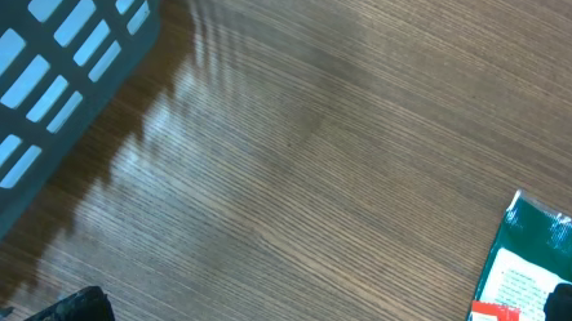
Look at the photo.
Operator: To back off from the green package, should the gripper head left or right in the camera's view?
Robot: left
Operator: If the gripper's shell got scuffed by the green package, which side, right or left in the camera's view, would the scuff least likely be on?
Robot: left
